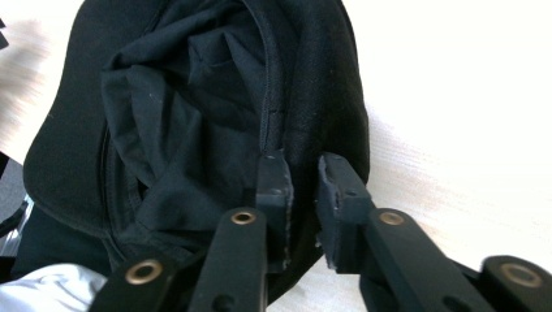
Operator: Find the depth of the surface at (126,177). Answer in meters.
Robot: Roughly 0.198 meters
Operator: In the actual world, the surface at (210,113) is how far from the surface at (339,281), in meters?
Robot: Roughly 0.146 meters
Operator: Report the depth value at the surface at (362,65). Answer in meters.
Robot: Roughly 0.209 meters
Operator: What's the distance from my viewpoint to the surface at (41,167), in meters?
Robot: Roughly 0.193 meters
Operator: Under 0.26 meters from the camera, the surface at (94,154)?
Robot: Yes
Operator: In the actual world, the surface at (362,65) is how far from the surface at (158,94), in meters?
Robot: Roughly 0.148 meters
